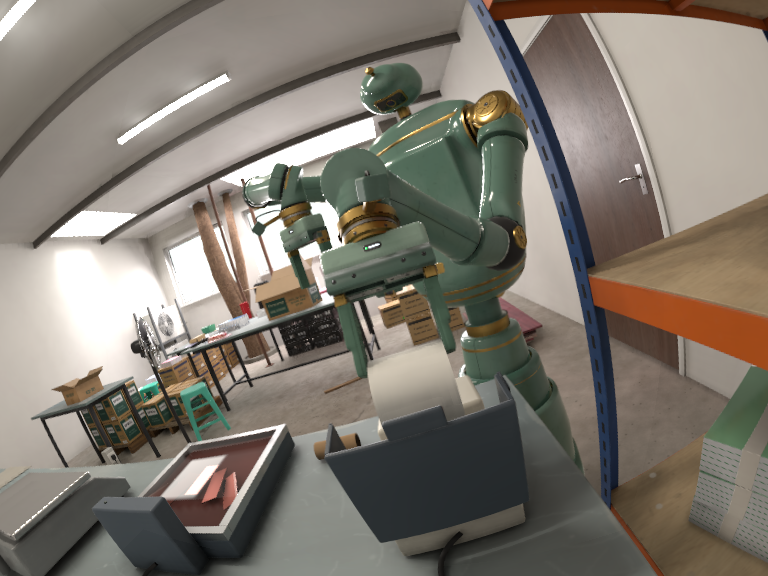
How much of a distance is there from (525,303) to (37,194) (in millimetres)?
5299

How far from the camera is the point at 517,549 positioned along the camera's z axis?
0.259 m

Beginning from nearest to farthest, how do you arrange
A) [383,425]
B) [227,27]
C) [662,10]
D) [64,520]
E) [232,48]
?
[383,425] → [64,520] → [662,10] → [227,27] → [232,48]

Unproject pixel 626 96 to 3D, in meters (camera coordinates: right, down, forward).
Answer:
(1.080, -0.853, 1.171)

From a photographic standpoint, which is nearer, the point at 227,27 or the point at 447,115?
the point at 447,115

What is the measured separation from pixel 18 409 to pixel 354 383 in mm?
3954

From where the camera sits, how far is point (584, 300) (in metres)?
0.436

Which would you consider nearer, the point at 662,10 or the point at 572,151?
the point at 662,10

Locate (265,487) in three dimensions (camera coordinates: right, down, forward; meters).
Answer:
(-0.182, 0.306, 0.468)

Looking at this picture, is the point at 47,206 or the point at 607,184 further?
the point at 47,206

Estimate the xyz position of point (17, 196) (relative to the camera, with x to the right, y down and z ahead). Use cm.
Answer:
(-354.5, -88.5, 205.7)

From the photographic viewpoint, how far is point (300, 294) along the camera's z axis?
118.91 inches

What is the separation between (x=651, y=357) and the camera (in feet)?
5.377

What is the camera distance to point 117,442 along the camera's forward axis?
2723 mm

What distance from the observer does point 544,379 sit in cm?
89.4

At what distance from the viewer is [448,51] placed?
10.171ft

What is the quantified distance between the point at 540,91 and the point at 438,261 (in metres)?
1.854

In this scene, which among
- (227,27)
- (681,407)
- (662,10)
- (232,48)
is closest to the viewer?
(662,10)

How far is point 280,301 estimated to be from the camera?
3055 mm

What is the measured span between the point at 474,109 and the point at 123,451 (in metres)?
4.214

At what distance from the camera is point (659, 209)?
1.259m

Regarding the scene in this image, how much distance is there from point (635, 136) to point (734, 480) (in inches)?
60.79

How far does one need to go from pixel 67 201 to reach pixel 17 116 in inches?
74.49
